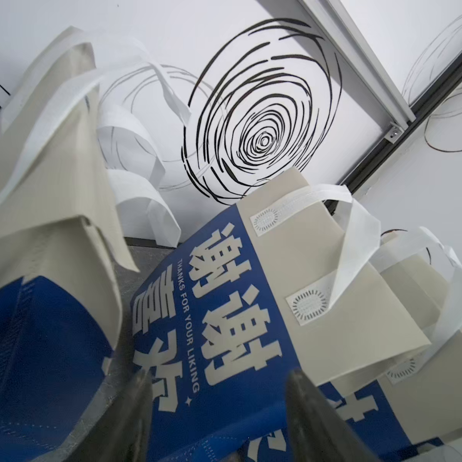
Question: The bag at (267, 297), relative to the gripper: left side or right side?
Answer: Right.

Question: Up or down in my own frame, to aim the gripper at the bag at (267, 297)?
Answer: Down.

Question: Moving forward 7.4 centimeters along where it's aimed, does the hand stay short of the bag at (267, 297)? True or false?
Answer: True.

